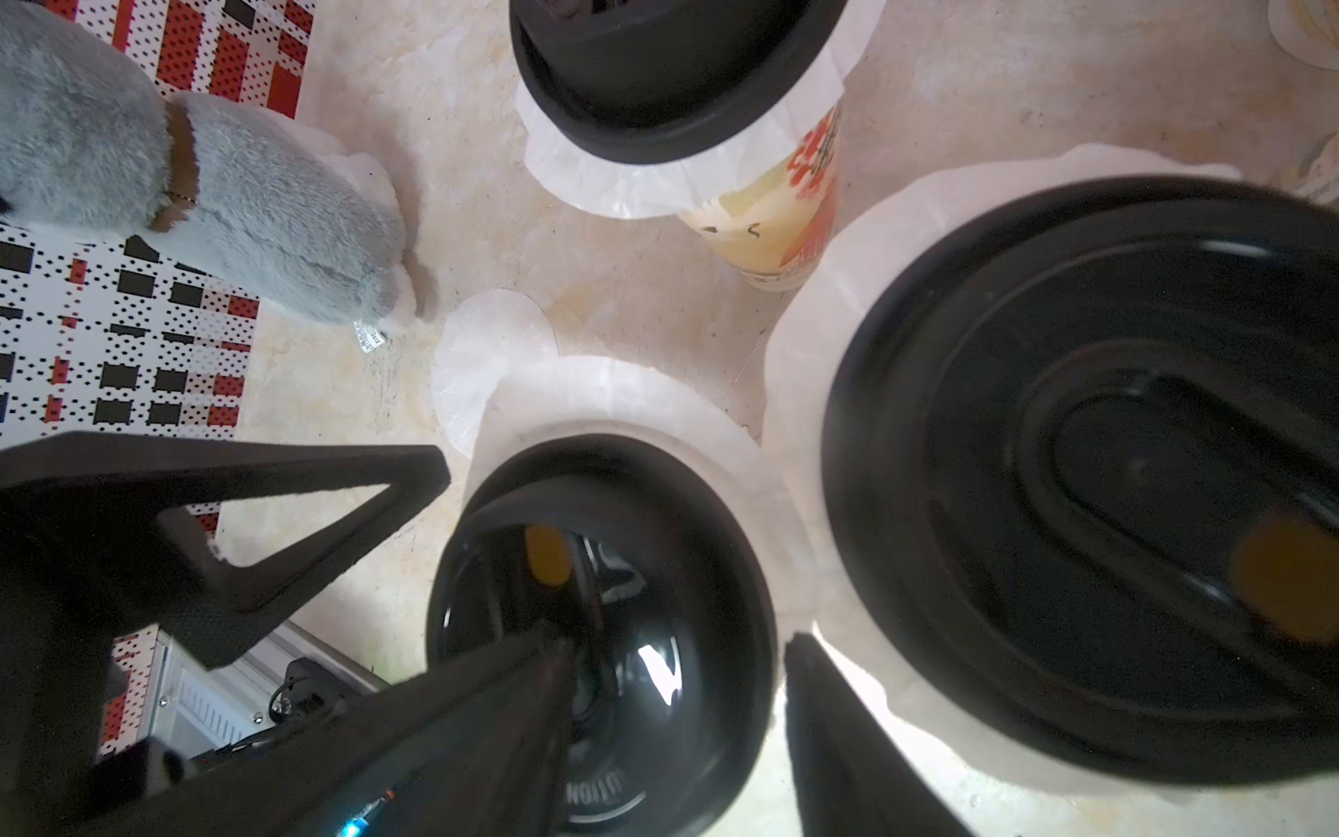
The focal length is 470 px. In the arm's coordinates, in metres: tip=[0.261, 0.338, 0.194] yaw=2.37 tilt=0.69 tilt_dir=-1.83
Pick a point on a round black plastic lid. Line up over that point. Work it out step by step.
Round black plastic lid: pixel (662, 605)
Going straight down, the gripper lands at: (677, 678)
Error right in the image: about -0.001 m
Error up in the image: about 0.014 m
Image right, in the arm's axes = (cos(yaw), sin(yaw)) = (cos(2.37), sin(2.37)) = (-0.717, 0.697)
Image up, in the arm's axes = (-sin(yaw), cos(yaw)) = (-0.697, -0.717)
Move = error right * image right + error up * image up = -0.001 * (-0.717, 0.697) + 0.014 * (-0.697, -0.717) = (-0.009, -0.011) m
New position = tip + move = (0.261, 0.338) + (-0.009, -0.011) = (0.252, 0.327) m
Distance to move = sqrt((-0.009)^2 + (-0.011)^2) = 0.014 m
Lined up to begin with (within 0.02 m)? 0.014 < 0.02, so yes
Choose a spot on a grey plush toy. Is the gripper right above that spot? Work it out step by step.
Grey plush toy: pixel (239, 190)
Going straight down, the gripper lands at: (677, 678)
Error right in the image: about -0.321 m
Error up in the image: about 0.201 m
Image right, in the arm's axes = (cos(yaw), sin(yaw)) = (cos(2.37), sin(2.37)) = (-0.717, 0.697)
Image up, in the arm's axes = (-sin(yaw), cos(yaw)) = (-0.697, -0.717)
Move = error right * image right + error up * image up = -0.321 * (-0.717, 0.697) + 0.201 * (-0.697, -0.717) = (0.090, -0.368) m
New position = tip + move = (0.261, 0.338) + (0.090, -0.368) = (0.351, -0.030) m
Distance to move = sqrt(0.090^2 + (-0.368)^2) = 0.379 m
Lined up (within 0.02 m)? 0.379 >= 0.02, so no
